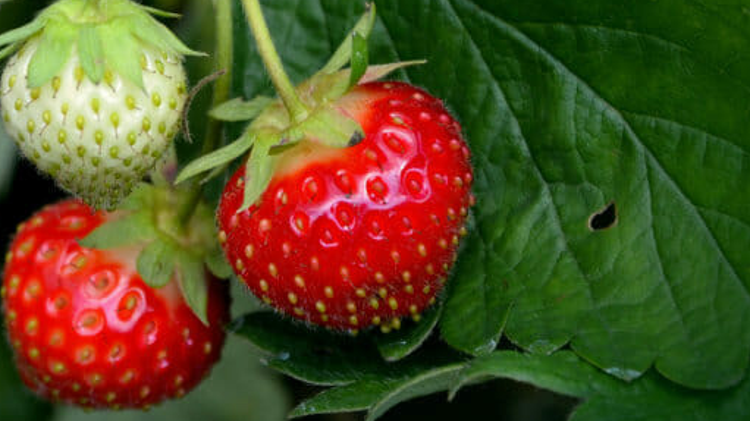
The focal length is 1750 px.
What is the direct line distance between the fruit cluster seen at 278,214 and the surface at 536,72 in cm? It's about 3.2 centimeters.
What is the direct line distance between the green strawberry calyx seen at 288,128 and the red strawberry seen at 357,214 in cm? It's about 1.2 centimeters.
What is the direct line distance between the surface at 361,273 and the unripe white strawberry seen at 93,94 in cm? It's about 3.3 centimeters.
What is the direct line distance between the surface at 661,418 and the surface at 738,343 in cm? It's about 1.1 centimeters.
